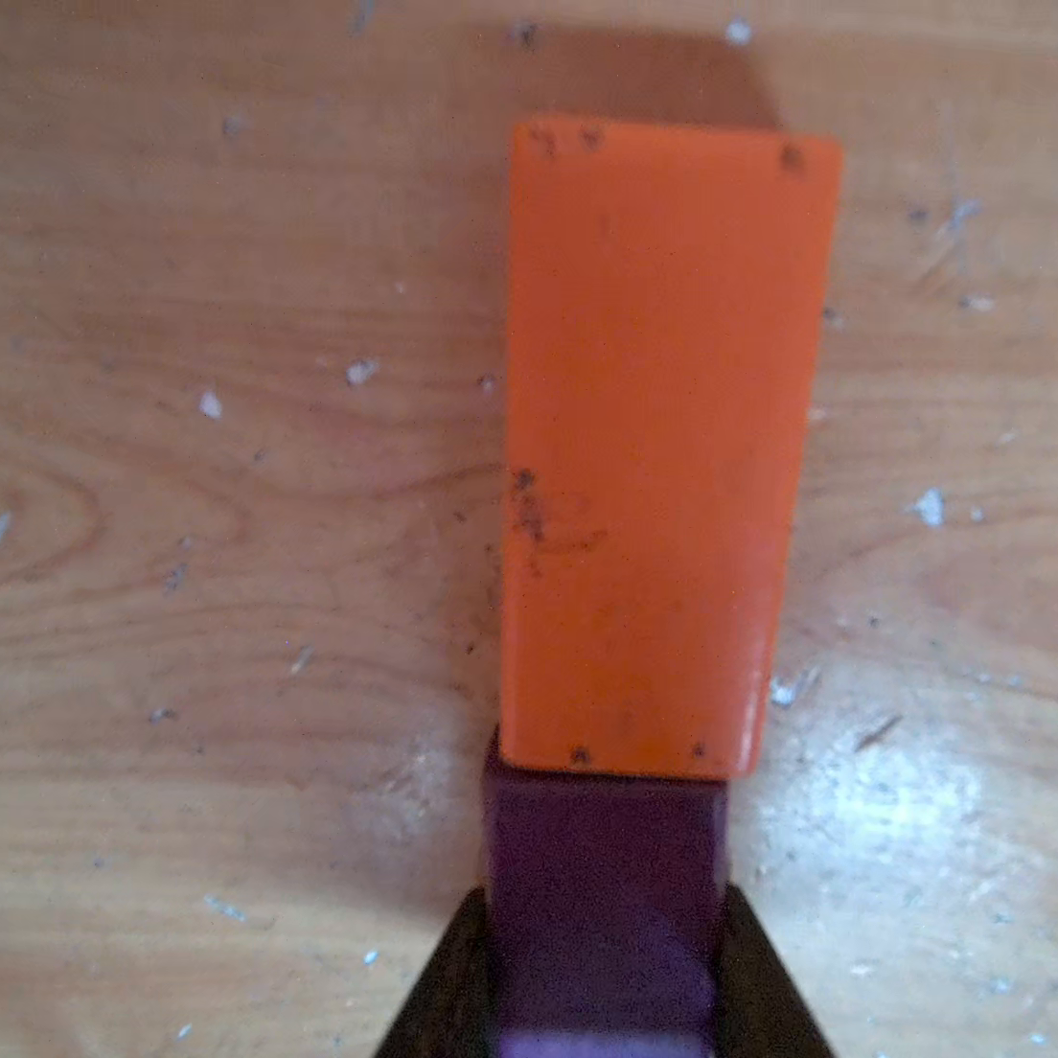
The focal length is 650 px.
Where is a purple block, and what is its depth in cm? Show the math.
Position in the image: (607, 852)
Opposite edges: (492, 948), (714, 948)
Apparent span = 714 − 492 = 222 px
Real span ≈ 2.7 cm
Depth = focal length × real span / apparent span = 650 × 2.7 / 222 = 7.9 cm
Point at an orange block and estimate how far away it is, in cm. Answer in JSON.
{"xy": [664, 688], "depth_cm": 6.9}
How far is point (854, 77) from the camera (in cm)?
6.6
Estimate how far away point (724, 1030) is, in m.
0.080
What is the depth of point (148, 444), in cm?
7.7
